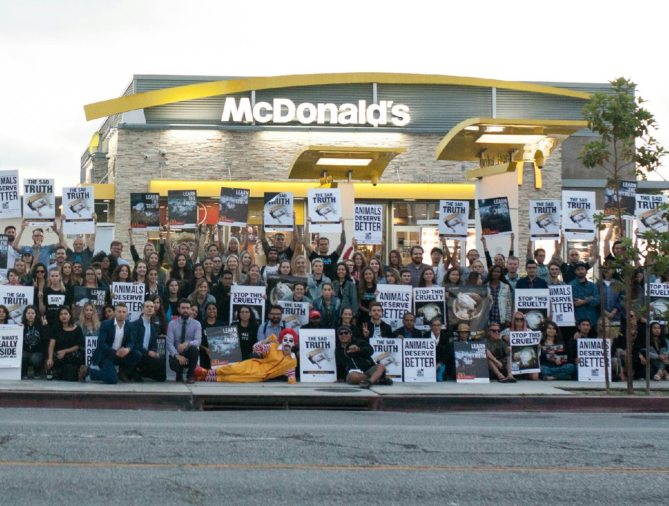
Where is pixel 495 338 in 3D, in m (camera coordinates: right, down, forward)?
(2.70, 1.43, 14.60)

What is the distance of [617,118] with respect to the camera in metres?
13.6

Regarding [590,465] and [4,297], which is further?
[4,297]

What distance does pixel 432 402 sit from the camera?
12.6 metres

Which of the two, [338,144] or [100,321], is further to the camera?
[338,144]

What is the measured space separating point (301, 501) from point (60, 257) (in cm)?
980

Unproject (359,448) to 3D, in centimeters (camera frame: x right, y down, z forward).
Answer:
(24, 186, 829)

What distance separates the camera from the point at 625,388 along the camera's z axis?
1395 cm

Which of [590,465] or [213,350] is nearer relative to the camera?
[590,465]

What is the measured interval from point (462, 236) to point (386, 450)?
8901 mm

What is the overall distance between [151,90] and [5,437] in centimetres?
2210

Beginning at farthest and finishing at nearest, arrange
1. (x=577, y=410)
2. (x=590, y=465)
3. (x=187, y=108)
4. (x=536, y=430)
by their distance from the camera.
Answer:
1. (x=187, y=108)
2. (x=577, y=410)
3. (x=536, y=430)
4. (x=590, y=465)

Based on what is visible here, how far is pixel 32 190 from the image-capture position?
15.7 metres

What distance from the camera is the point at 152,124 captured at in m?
28.3

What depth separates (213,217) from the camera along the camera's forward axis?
27859 mm

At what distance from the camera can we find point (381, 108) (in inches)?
1160

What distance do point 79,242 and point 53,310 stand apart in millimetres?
2240

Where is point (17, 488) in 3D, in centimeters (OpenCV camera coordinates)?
(-231, 172, 636)

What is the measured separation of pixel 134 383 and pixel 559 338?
7157 mm

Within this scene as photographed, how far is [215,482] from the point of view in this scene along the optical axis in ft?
22.0

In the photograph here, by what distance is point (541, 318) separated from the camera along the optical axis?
48.9 ft

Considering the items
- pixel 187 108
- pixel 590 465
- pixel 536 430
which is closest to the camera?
pixel 590 465

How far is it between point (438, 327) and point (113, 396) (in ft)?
18.0
